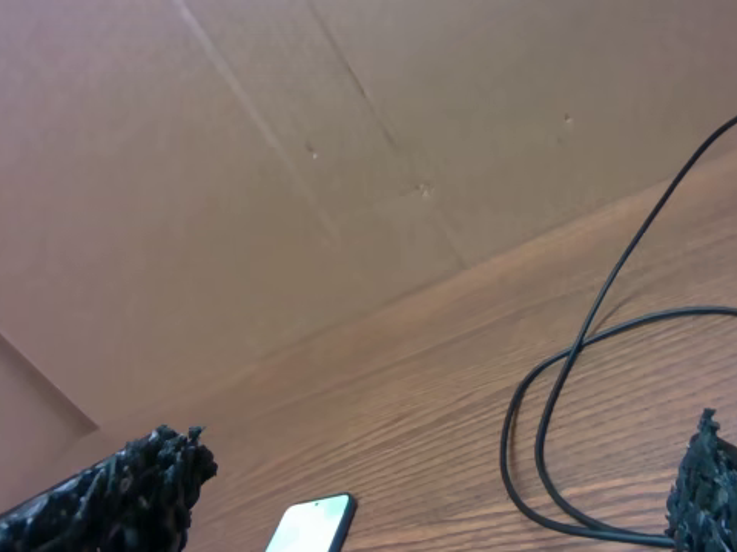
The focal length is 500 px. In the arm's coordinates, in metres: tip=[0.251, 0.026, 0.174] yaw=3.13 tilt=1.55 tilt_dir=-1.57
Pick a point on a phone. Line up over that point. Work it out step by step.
Phone: at (318, 514)
Spot straight below the gripper: below the picture
Error right in the picture ≈ -0.219 m
Error up in the picture ≈ 0.196 m
Picture right, in the arm's axes = (cos(yaw), sin(yaw)) = (cos(3.13), sin(3.13)) = (-1.000, 0.012)
Picture up, in the arm's axes = (-sin(yaw), cos(yaw)) = (-0.012, -1.000)
Move = error right × picture right + error up × picture up = -0.219 × (-1.000, 0.012) + 0.196 × (-0.012, -1.000) = (0.217, -0.199) m
New position = tip + move = (0.251, 0.026) + (0.217, -0.199) = (0.468, -0.173) m
Length of the move = √(0.217² + (-0.199)²) = 0.294 m
Already lined up (within 0.02 m)? 0.294 ≥ 0.02, so no
